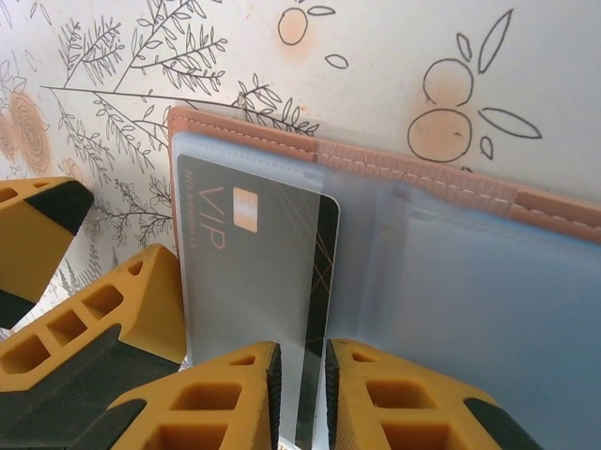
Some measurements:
**Question:** How far is the tan card holder located at column 394, row 169 from where the fingertips are? A rough figure will do. Reply in plain English.
**Answer:** Approximately 2 inches.

**Question:** I need to center on the dark VIP credit card located at column 254, row 253. Shift left or right? Reply in plain English.
**Answer:** Confirmed: left.

